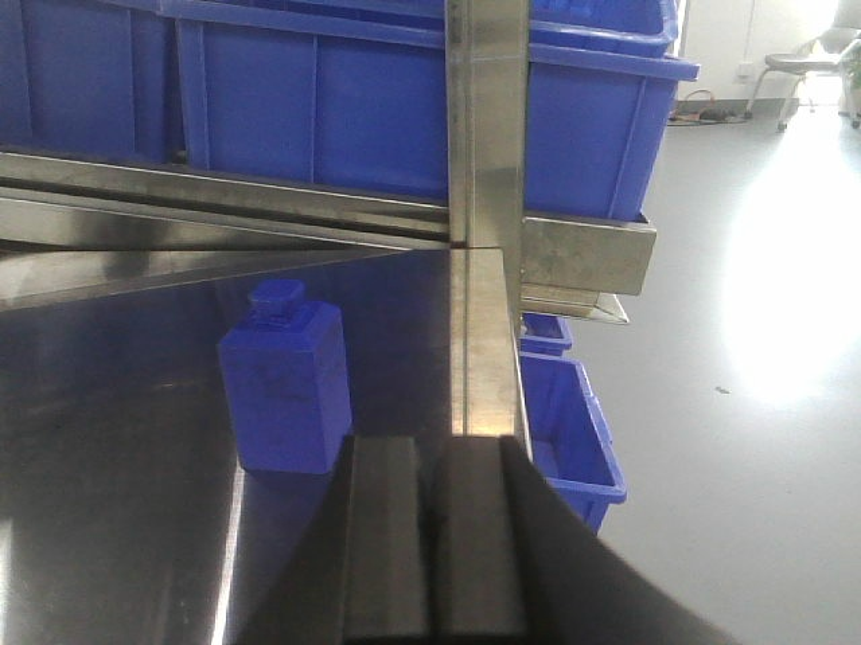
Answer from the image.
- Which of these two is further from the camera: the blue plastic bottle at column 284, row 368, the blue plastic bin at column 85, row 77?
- The blue plastic bin
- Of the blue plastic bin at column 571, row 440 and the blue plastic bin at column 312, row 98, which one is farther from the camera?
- The blue plastic bin at column 571, row 440
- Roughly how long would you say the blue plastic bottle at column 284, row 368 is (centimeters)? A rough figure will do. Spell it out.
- Nine centimetres
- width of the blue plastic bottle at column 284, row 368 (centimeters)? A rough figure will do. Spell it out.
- Six centimetres
